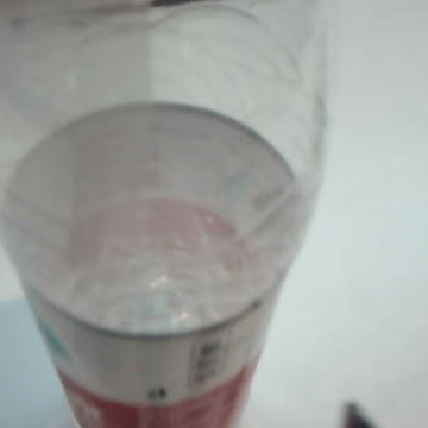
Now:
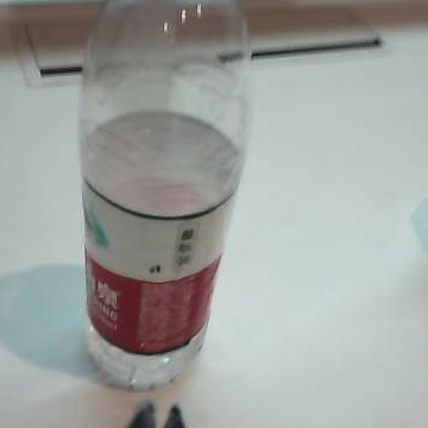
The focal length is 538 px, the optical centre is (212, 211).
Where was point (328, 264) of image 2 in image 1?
[403, 269]
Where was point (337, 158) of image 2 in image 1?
[400, 111]
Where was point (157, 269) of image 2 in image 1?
[160, 393]
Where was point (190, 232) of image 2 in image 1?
[215, 345]
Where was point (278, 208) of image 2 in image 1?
[328, 189]
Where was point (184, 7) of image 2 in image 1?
out of view
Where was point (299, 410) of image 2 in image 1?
out of view
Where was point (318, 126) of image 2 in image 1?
[371, 67]
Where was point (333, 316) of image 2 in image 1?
[417, 349]
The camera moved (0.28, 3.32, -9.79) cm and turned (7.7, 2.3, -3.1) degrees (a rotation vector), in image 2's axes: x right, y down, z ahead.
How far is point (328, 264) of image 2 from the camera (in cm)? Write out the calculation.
In image 1: (403, 269)
Lens distortion: small
Without the rotation = (403, 269) rotated by (-7.7, -2.3, 3.1) degrees = (378, 352)
Shift in y = 352 - 264 = 88 px
Pixels from centre = 352 - 211 = 141 px
Depth = (focal length * move down - pixels from centre * move ahead) / shift = (538 * 3.32 - 141 * (-9.79)) / 88 = (1786.16 - (-1380.39)) / 88 = 3166.55 / 88 = 36.0 cm
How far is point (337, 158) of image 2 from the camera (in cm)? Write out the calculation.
In image 1: (400, 111)
Lens distortion: small
Without the rotation = (400, 111) rotated by (-7.7, -2.3, 3.1) degrees = (377, 195)
Shift in x = 377 - 337 = 40 px
Pixels from centre = 377 - 212 = 165 px
Depth = (focal length * move right - pixels from centre * move ahead) / shift = (538 * 0.28 - 165 * (-9.79)) / 40 = (150.64 - (-1615.35)) / 40 = 1765.99 / 40 = 44.1 cm
